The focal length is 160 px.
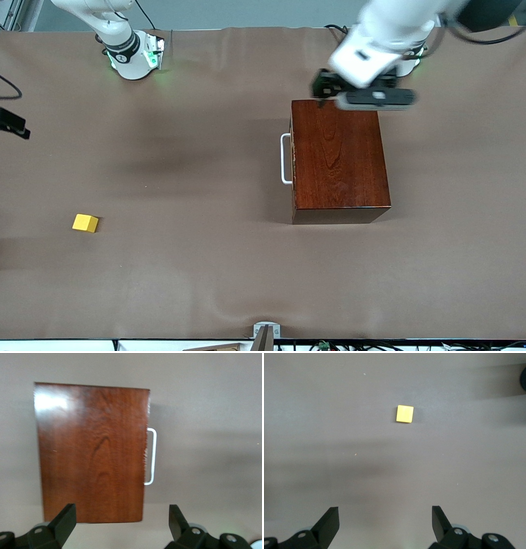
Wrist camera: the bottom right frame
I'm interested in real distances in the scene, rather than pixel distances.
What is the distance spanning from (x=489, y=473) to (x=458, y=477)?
0.378 feet

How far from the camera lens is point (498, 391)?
20.41 inches

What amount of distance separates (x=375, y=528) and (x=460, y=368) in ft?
2.152

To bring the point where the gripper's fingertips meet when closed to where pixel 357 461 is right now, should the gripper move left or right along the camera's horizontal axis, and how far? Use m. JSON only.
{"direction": "left", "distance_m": 0.128}

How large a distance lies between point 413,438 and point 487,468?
0.959 ft

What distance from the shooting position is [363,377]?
0.519 m

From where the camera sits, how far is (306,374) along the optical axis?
51.9 cm

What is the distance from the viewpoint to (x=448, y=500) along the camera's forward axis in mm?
597

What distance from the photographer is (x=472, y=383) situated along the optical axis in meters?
0.516

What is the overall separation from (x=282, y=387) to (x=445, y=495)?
0.687m

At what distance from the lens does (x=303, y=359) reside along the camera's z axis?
0.511 meters

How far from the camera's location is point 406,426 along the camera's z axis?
54.7cm

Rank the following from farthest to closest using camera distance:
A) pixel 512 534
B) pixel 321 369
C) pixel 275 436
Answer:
pixel 512 534 → pixel 275 436 → pixel 321 369

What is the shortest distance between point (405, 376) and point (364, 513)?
51.9 cm

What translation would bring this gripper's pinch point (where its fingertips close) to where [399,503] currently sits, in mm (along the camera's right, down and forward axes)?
(23, 138, 439)

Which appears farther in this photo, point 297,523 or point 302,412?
point 297,523

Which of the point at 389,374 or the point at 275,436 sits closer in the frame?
the point at 389,374

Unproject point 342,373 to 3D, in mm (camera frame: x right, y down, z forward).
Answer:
(-176, -259, 517)

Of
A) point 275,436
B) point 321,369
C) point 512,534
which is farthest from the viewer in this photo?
point 512,534

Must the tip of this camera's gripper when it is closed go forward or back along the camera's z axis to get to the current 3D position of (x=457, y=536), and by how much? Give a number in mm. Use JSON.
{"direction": "back", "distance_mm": 65}

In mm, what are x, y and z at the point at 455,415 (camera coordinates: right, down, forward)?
(203, -124, 536)

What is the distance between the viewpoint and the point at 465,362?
50.4 cm

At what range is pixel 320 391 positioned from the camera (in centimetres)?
53.0

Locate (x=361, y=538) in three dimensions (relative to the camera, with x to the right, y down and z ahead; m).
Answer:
(-0.141, 0.354, 0.636)

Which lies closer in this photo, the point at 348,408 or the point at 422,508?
the point at 348,408

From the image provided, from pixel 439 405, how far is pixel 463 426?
111 millimetres

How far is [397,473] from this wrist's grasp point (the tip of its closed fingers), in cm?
41.7
